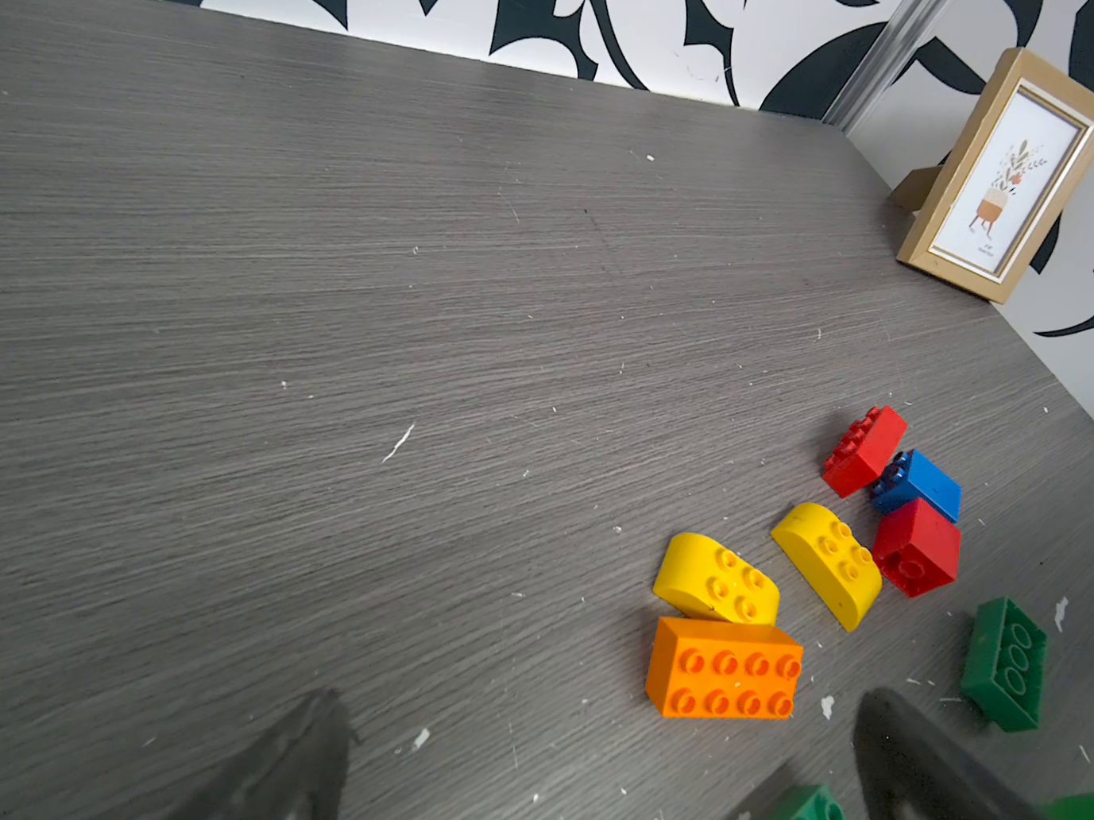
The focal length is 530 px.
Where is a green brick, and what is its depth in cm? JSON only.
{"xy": [1010, 644], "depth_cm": 31.0}
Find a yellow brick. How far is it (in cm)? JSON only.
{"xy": [813, 537], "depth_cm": 29.3}
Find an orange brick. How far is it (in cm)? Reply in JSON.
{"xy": [724, 670], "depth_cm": 22.0}
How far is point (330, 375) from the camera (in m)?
0.255
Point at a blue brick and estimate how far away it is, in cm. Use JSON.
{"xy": [909, 481], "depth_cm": 32.9}
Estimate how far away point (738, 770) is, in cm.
23.1
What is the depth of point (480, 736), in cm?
20.1
